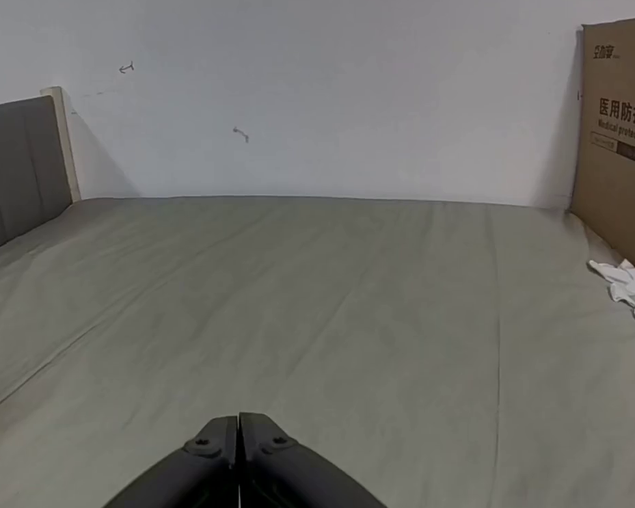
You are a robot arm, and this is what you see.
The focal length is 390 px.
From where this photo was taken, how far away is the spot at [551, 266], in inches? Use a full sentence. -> From where the picture was taken, the spot at [551, 266] is about 25.3 inches away.
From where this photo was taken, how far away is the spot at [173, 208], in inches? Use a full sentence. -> From where the picture was taken, the spot at [173, 208] is about 37.5 inches away.
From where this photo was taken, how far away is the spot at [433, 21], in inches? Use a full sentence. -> From where the picture was taken, the spot at [433, 21] is about 32.6 inches away.
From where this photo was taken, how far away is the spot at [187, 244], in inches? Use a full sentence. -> From where the picture was taken, the spot at [187, 244] is about 28.8 inches away.
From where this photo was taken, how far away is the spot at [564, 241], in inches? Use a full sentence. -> From where the picture was taken, the spot at [564, 241] is about 29.6 inches away.
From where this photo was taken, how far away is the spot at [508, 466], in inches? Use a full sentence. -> From where the picture was taken, the spot at [508, 466] is about 11.5 inches away.
